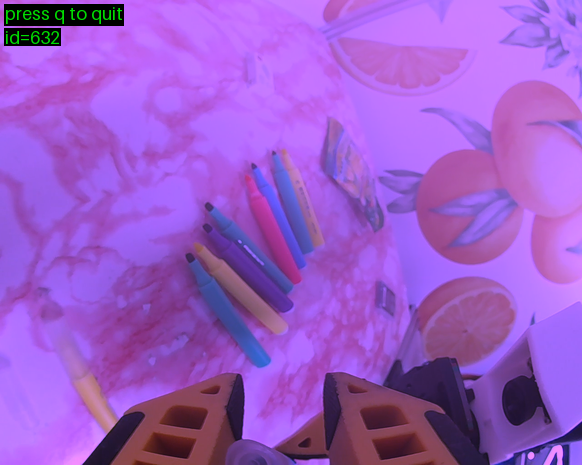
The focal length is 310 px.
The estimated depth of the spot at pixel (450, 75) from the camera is 52 cm.
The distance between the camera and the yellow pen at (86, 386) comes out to 13 cm.
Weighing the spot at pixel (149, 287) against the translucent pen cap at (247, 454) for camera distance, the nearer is the translucent pen cap at (247, 454).
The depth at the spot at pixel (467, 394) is 12 cm.
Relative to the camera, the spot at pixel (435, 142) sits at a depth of 59 cm.
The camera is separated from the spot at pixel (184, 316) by 21 cm.
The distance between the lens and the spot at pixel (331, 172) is 41 cm.
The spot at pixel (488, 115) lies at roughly 51 cm from the camera.
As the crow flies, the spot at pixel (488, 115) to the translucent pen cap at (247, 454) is 70 cm.
